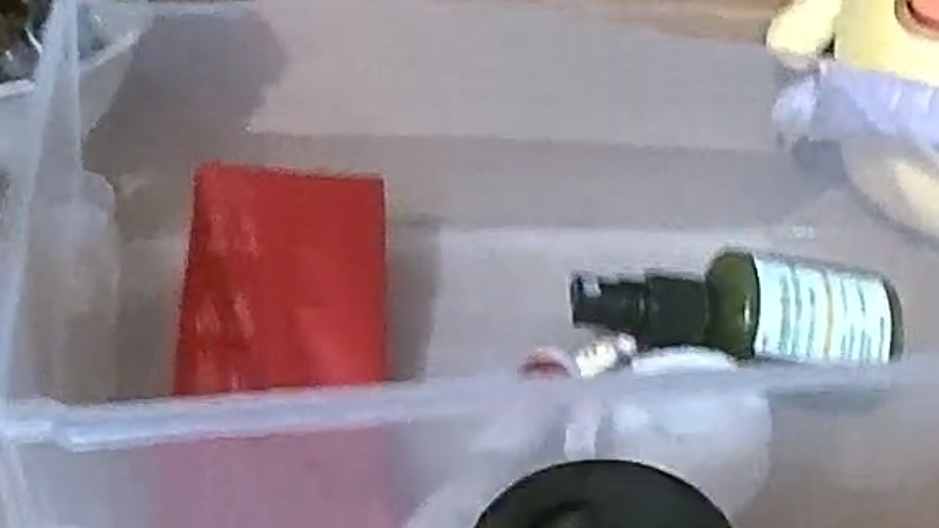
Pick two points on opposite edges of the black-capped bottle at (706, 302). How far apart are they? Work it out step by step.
True span ~ 9.7 cm
Edge pixels: (570, 294), (902, 315)
Span in pixels = sqrt((902 - 570)**2 + (315 - 294)**2) = 333 px
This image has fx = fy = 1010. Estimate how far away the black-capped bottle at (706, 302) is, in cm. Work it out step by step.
Depth = focal length * true span / span in pixels = 1010 * 9.7 / 333 = 29.4 cm
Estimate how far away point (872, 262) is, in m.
0.33
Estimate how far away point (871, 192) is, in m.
0.33
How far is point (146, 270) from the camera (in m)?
0.27
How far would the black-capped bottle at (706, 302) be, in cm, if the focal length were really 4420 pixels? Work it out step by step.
Depth = focal length * true span / span in pixels = 4420 * 9.7 / 333 = 128.8 cm
